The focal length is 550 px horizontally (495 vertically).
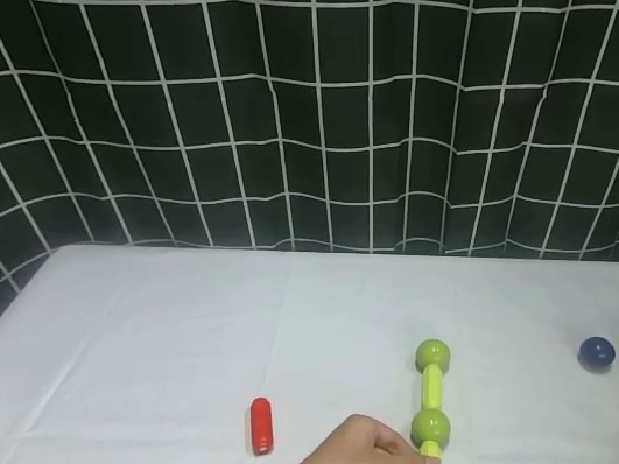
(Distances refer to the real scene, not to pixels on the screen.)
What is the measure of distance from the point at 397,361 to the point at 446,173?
238mm

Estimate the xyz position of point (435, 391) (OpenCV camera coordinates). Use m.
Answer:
(0.117, 0.164, 0.512)

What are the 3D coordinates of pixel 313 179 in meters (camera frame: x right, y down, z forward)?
(0.006, -0.070, 0.671)

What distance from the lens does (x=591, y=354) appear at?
1.757ft

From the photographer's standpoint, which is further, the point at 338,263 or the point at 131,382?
the point at 338,263

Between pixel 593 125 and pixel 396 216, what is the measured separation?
25.7 centimetres

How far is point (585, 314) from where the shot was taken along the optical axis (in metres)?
0.605

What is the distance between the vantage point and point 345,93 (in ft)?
1.859

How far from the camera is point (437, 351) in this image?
1.781 ft

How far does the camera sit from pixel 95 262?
2.342ft

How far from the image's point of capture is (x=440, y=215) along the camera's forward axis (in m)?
0.676

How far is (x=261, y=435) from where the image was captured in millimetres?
503

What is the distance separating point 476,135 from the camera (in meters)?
0.574

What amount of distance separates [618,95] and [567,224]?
0.630ft

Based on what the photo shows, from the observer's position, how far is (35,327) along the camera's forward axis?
0.627 metres

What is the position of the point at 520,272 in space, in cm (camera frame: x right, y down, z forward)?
(26.4, 5.8, 67.1)

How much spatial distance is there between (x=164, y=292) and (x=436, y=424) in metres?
0.341

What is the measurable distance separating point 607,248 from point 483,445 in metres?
0.357

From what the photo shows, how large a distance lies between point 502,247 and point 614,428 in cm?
28.1
